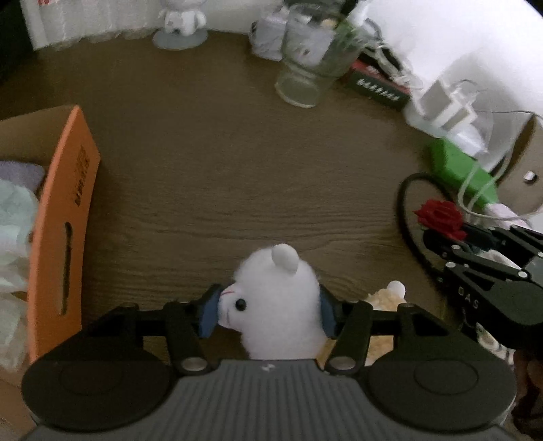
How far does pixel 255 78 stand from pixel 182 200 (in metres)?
0.184

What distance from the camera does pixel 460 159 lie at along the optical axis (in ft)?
0.936

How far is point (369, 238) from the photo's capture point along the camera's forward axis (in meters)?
0.234

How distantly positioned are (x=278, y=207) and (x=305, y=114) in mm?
128

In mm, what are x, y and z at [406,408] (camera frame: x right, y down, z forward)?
(30, 39, 39)

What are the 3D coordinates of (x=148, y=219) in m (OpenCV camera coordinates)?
(-0.098, -0.007, 0.190)

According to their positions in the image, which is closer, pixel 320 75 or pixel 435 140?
pixel 320 75

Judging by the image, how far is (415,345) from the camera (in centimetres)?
6.1

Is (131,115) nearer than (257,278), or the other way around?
(257,278)

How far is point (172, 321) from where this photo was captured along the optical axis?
8.3 cm

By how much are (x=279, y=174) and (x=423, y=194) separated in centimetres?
19.1

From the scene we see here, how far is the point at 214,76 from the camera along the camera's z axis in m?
0.262

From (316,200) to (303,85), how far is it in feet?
0.427

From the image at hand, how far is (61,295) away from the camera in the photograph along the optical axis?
12.1 cm

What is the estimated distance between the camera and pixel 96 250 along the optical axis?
0.170 metres

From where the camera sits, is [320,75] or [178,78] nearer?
[320,75]

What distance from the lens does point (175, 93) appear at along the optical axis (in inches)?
9.45

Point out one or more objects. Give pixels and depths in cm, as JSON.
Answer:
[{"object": "wooden tabletop", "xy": [238, 163], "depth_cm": 22.7}, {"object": "orange cardboard box", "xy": [64, 216], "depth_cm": 12.8}, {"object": "red rose", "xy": [439, 215], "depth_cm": 19.3}]
